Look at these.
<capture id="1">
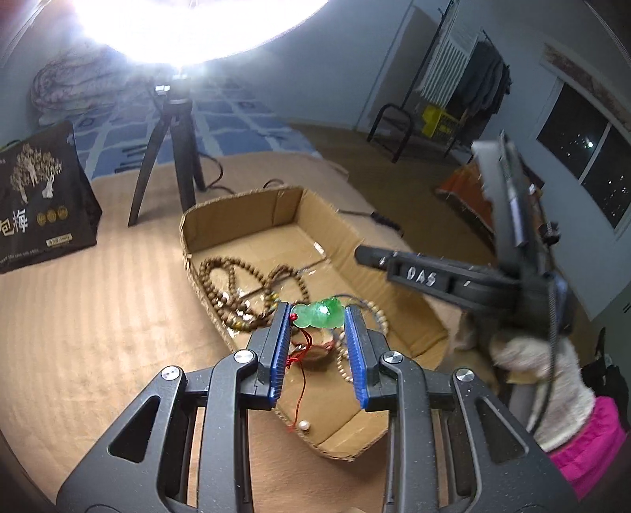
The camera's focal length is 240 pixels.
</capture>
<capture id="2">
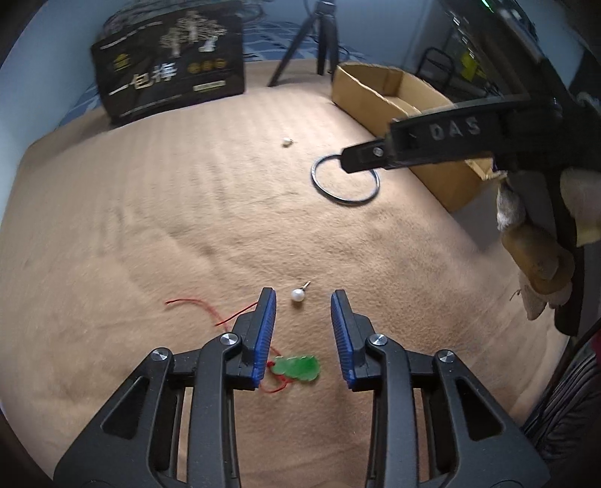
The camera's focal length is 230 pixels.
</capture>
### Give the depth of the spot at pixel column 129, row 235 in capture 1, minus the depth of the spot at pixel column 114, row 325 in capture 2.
120mm

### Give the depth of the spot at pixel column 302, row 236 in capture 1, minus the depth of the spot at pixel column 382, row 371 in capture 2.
268mm

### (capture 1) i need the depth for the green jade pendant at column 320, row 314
119mm

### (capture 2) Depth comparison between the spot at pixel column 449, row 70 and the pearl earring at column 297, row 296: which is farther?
The spot at pixel column 449, row 70

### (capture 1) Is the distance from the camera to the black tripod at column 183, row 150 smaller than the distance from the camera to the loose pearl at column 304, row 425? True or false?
False

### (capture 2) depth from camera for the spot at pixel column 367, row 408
124mm

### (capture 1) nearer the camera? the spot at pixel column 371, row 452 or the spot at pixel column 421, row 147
The spot at pixel column 371, row 452

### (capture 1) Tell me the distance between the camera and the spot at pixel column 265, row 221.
311mm

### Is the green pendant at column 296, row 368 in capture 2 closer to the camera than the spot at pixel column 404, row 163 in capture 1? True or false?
True

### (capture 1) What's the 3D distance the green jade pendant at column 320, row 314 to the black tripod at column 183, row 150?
214mm

